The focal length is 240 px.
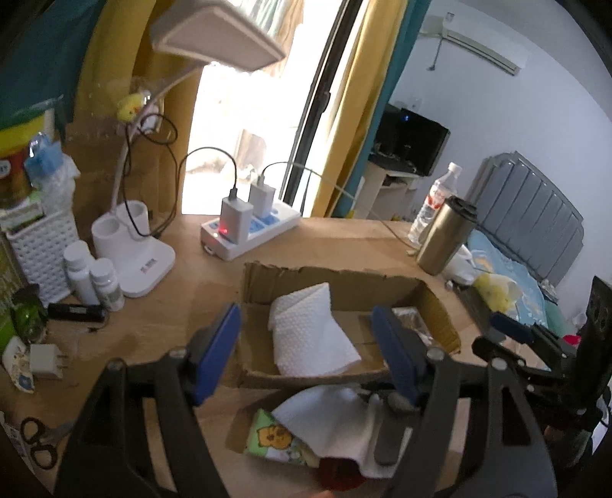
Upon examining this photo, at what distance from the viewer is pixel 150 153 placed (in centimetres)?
26.5

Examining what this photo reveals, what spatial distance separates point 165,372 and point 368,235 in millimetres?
505

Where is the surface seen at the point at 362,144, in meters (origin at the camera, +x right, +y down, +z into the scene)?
(0.286, -0.503, 1.047)

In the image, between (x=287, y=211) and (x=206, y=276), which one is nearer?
(x=206, y=276)

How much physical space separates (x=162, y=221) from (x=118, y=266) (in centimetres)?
14.3

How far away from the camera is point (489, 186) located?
1.58 m

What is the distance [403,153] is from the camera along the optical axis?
168.8 cm

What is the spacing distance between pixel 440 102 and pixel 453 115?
159 millimetres

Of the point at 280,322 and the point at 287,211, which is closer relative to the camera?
the point at 280,322

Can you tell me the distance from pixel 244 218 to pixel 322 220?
244mm

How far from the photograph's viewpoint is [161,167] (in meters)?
0.33

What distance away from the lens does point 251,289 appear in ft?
0.88

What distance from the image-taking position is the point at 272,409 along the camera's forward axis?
0.628ft

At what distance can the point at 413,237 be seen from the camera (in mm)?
551

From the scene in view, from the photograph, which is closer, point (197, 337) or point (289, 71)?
point (197, 337)

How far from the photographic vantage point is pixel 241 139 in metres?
1.56

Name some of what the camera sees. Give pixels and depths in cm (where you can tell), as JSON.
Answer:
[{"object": "white basket", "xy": [40, 249]}, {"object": "bed", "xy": [512, 280]}, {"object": "cartoon-printed packet", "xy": [277, 442], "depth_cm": 14.7}, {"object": "folded towel", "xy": [311, 333], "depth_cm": 22.8}, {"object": "box", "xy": [328, 277]}, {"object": "white cloth", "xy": [324, 418], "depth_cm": 17.3}]

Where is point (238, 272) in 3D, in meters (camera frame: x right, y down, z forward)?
(-0.096, 0.036, 0.330)
